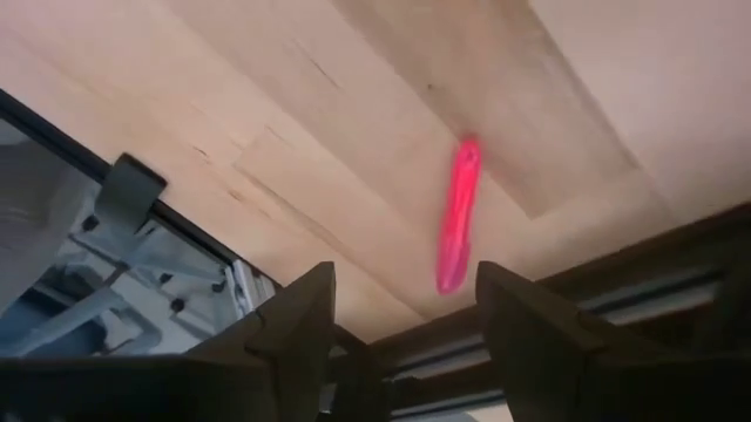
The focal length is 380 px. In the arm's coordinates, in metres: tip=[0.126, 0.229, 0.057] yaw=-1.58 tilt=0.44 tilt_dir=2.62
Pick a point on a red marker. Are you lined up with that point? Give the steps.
Red marker: at (465, 174)
Spot straight below the gripper: (434, 153)
Error right in the picture ≈ 0.014 m
Error up in the picture ≈ -0.005 m
Picture right, in the arm's axes = (cos(yaw), sin(yaw)) = (cos(-1.58), sin(-1.58)) = (-0.009, -1.000)
Picture up, in the arm's axes = (-sin(yaw), cos(yaw)) = (1.000, -0.009)
Move = error right · picture right + error up · picture up = 0.014 · (-0.009, -1.000) + (-0.005) · (1.000, -0.009) = (-0.005, -0.014) m
Goal = tip + move = (0.126, 0.229) + (-0.005, -0.014) = (0.121, 0.215) m
Distance to move = √((-0.005)² + (-0.014)²) = 0.015 m
Lined up (within 0.02 m)? 0.015 < 0.02, so yes
